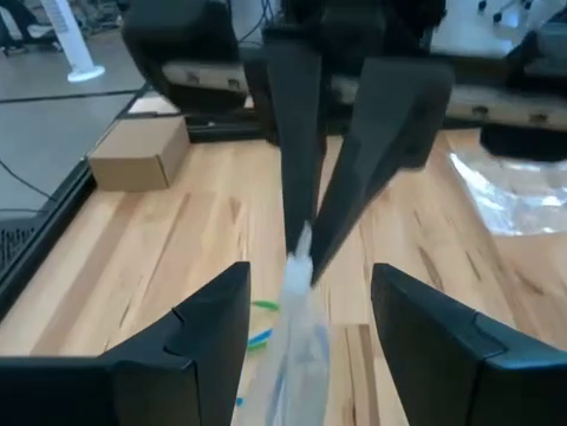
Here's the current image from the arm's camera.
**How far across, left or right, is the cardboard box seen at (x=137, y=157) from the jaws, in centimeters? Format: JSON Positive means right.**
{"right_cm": -19.2}

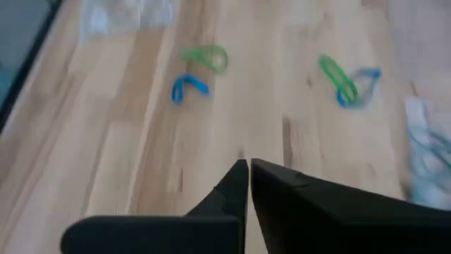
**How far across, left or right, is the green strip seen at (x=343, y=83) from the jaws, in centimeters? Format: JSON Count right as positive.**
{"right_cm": 14.6}

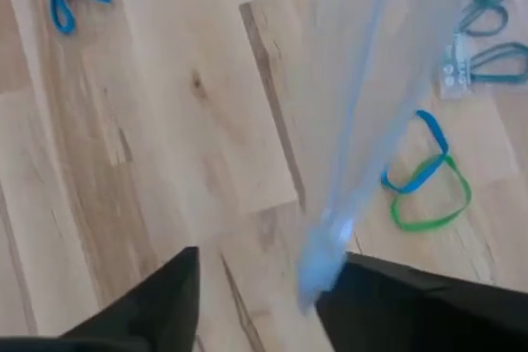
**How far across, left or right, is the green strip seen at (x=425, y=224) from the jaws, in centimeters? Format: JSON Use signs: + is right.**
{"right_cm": 14.9}

